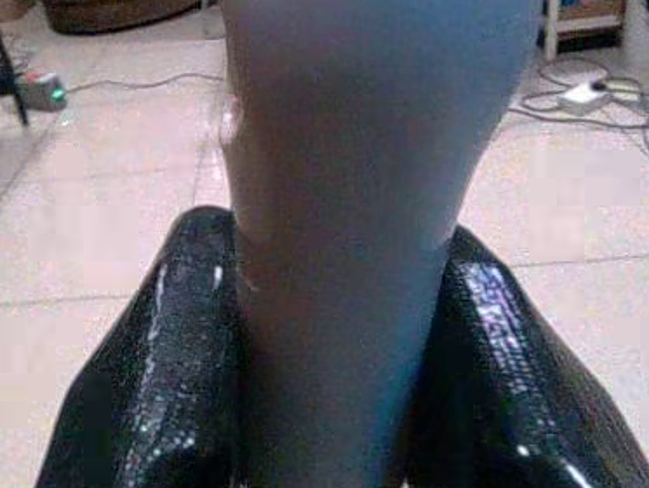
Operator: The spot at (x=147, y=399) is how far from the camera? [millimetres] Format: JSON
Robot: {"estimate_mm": 57}
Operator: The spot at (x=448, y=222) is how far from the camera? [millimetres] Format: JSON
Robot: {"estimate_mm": 62}
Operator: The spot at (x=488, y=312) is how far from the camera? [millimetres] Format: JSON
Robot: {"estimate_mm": 69}
